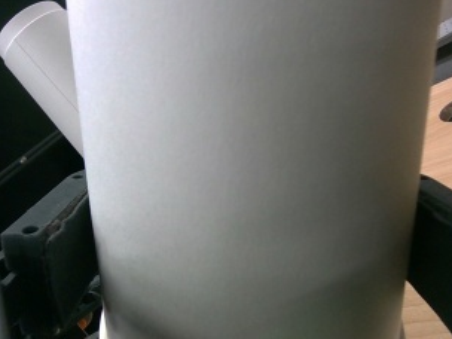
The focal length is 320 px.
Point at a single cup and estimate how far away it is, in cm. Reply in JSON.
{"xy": [259, 153], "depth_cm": 5.3}
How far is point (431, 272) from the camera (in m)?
0.073
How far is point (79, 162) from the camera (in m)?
1.456
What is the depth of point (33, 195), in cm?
130.9
